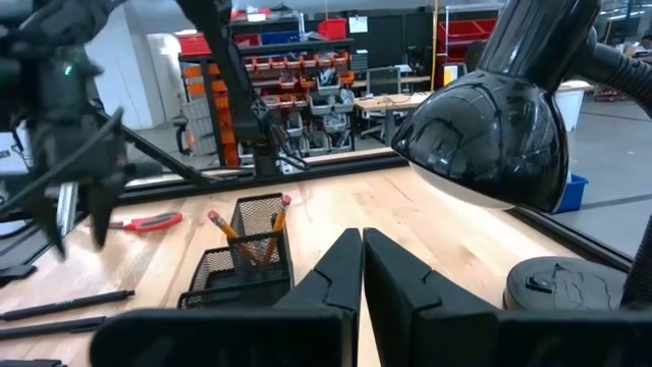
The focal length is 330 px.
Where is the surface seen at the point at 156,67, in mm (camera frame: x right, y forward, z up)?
(-2263, 4324, 1548)

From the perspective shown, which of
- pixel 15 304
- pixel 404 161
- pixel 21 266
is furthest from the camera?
pixel 404 161

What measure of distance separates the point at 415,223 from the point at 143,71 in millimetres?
4804

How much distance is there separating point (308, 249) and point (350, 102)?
1851 millimetres

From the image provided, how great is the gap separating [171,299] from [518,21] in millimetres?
418

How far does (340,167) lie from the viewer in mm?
727

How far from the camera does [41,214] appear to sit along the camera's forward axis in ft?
1.032

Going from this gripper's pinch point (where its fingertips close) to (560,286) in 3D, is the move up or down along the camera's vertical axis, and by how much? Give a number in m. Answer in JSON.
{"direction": "down", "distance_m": 0.075}

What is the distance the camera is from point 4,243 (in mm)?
543

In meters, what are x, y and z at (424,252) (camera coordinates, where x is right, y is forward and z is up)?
(0.125, 0.421, -0.087)

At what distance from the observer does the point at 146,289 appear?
39.7 centimetres

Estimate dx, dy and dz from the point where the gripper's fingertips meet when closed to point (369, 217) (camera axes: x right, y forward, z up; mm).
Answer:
(57, 415, -34)

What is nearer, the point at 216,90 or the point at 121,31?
the point at 216,90

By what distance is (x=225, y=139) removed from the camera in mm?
2503

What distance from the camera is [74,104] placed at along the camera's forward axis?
324mm

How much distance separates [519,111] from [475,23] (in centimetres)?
399.7

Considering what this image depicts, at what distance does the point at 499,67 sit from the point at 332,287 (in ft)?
0.722

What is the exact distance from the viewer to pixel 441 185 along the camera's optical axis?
234 mm

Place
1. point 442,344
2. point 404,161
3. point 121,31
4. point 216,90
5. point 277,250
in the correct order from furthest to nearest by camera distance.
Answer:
point 121,31 → point 216,90 → point 404,161 → point 277,250 → point 442,344

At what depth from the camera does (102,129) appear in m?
0.316

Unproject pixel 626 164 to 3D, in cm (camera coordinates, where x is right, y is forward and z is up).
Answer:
(247.7, 269.5, 16.6)

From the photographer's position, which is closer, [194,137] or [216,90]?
[216,90]

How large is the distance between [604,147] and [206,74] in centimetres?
368.1

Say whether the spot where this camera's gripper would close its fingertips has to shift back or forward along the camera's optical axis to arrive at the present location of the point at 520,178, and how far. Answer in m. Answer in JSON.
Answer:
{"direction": "forward", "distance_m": 0.100}

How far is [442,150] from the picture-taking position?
225mm

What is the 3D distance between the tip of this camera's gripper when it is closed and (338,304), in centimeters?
5.1

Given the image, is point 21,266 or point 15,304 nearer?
point 15,304
